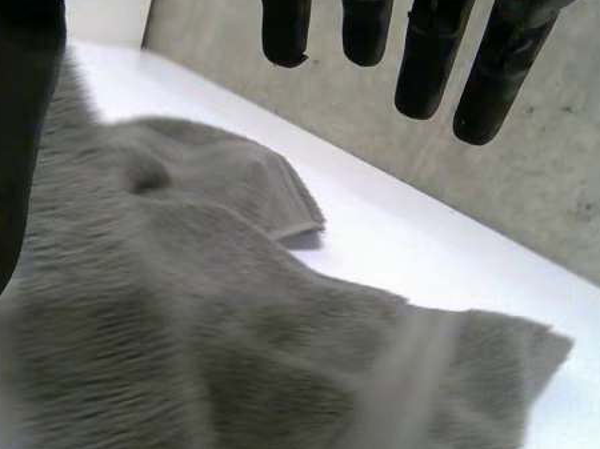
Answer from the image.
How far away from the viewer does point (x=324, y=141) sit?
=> 803 millimetres
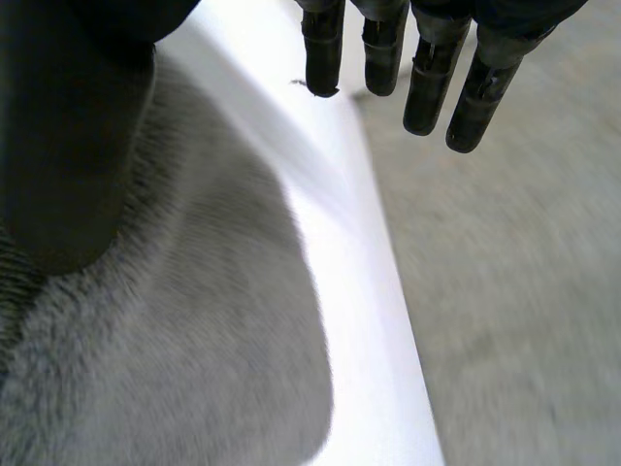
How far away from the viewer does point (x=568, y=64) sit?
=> 557 millimetres
